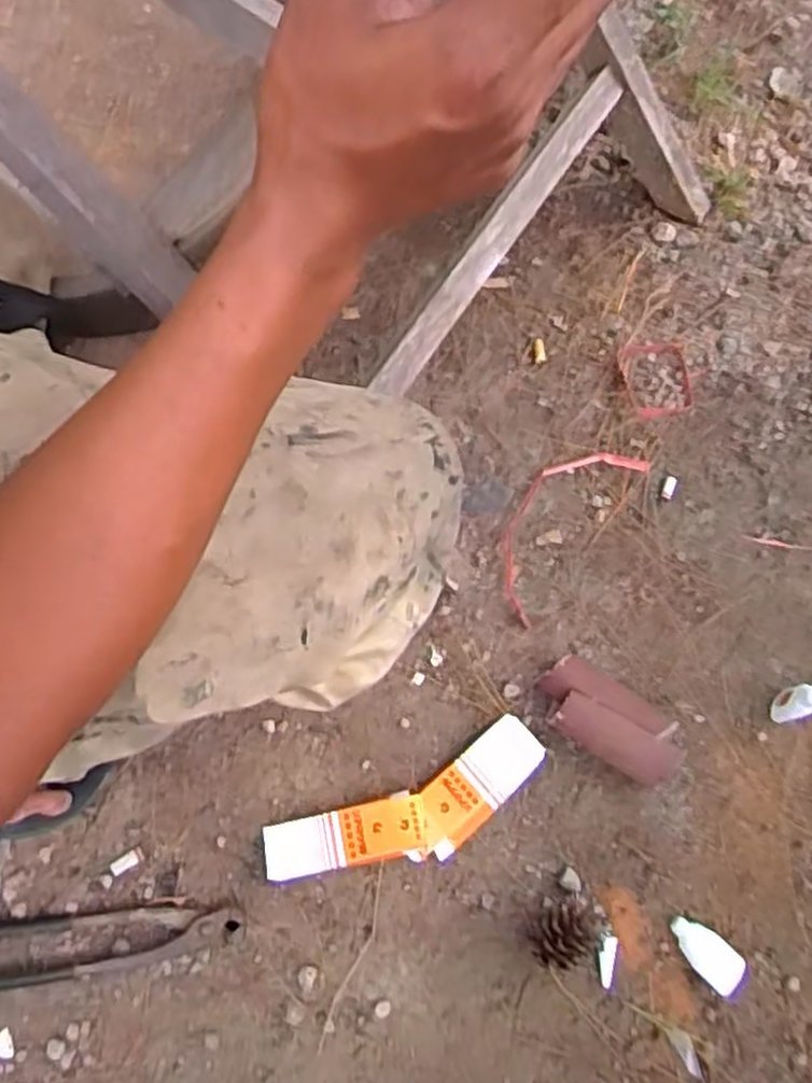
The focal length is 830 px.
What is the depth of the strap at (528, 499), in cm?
73.8
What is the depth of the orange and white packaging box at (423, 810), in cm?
65.2
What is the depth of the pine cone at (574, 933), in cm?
61.6
